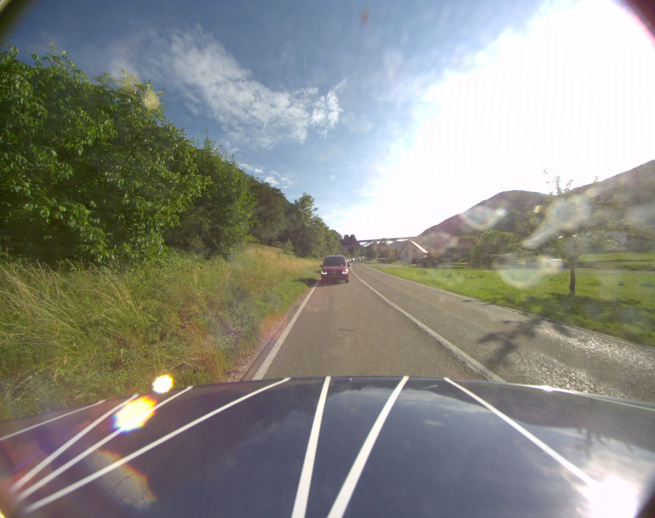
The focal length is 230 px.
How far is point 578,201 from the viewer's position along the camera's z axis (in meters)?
12.1

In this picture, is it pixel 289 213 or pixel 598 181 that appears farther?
pixel 289 213

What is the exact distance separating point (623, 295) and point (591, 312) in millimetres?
6856

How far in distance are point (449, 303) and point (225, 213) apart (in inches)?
517

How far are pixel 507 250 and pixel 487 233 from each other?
6.32 meters

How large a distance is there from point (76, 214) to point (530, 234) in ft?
63.0

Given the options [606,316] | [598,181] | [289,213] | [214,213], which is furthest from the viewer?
[289,213]

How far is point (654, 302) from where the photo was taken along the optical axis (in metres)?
9.25

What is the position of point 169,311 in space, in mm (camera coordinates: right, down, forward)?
(-3502, 1111, 5072)

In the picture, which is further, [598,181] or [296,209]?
[296,209]

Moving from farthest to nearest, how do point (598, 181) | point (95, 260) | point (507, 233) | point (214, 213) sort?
point (507, 233)
point (214, 213)
point (598, 181)
point (95, 260)

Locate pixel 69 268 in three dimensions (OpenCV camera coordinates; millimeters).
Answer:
(-6299, 175, 5587)

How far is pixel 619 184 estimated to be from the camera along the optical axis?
11.0 m

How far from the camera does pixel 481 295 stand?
1071 centimetres

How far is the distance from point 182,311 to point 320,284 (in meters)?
10.00

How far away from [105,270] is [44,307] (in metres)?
2.91

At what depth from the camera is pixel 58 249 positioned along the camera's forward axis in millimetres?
5719

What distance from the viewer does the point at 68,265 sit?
6.14 m

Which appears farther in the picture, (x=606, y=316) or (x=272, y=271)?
(x=272, y=271)

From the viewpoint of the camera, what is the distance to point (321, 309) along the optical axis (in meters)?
7.68

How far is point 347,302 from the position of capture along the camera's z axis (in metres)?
8.66

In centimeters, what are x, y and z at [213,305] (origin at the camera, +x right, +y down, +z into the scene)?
(-335, 129, 671)

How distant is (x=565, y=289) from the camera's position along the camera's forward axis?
1259cm
